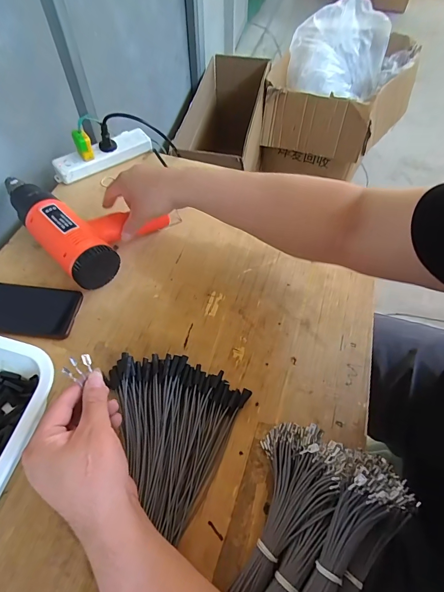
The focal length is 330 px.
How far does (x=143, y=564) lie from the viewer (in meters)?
0.248

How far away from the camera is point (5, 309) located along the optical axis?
0.480 metres

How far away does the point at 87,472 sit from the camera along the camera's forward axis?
26.9 centimetres

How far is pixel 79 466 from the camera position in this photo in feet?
0.884

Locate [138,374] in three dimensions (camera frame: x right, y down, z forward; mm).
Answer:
(-104, 98, 416)

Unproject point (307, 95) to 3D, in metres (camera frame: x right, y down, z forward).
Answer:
(0.323, -0.761, 1.264)

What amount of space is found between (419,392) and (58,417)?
500 millimetres

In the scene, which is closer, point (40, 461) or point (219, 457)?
point (40, 461)

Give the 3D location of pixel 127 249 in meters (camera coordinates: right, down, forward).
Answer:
(-0.158, -0.077, 0.554)

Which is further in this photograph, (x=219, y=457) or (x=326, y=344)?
(x=326, y=344)

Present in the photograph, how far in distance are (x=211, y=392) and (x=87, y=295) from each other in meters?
0.246

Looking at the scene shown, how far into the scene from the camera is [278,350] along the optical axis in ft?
1.530

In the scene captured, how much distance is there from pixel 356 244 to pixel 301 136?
109.4cm

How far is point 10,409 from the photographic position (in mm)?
407

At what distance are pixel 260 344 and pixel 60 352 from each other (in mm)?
276

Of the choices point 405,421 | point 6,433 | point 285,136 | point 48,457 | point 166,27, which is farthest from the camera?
point 285,136

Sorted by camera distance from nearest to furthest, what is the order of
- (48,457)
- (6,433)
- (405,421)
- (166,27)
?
1. (48,457)
2. (6,433)
3. (405,421)
4. (166,27)

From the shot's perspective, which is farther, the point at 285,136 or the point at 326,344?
the point at 285,136

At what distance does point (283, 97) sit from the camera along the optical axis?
1.271 metres

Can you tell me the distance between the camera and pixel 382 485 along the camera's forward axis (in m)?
0.310

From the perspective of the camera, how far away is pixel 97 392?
0.322m

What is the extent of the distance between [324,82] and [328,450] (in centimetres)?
137.4

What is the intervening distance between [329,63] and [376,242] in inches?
49.41
